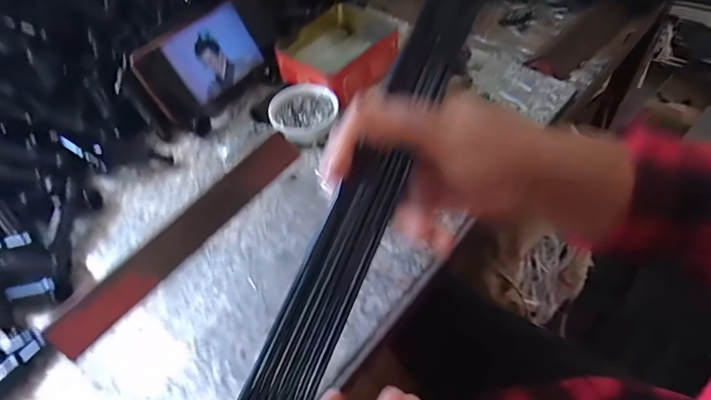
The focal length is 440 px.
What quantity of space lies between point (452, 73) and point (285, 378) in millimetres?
408

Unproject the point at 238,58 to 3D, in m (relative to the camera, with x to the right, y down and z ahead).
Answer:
(-0.133, -0.161, 0.496)

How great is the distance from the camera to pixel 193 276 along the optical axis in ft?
1.233

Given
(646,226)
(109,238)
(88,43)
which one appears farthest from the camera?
(88,43)

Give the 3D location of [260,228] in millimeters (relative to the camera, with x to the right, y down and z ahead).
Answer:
(-88, 26, 404)

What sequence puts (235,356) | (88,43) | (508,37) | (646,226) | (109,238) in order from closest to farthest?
(646,226), (235,356), (109,238), (88,43), (508,37)

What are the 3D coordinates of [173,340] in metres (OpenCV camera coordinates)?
(-0.142, 0.109, 0.341)

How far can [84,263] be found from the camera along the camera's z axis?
0.396m

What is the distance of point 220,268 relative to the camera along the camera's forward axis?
379 mm

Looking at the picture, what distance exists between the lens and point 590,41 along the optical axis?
614 millimetres

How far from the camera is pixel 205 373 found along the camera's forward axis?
323 mm

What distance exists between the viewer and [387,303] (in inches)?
13.77

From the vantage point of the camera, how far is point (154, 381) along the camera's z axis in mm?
323

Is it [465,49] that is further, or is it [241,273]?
[465,49]

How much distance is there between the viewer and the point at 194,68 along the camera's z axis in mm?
475

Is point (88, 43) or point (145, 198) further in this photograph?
point (88, 43)

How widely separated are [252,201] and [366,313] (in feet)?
0.525

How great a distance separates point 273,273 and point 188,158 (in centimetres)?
18.1

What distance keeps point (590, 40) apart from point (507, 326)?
0.411 m

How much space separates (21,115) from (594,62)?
25.84 inches

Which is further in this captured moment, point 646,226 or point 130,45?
point 130,45

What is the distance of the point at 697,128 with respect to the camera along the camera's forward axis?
1.354 meters

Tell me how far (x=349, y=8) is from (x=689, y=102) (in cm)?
154.3
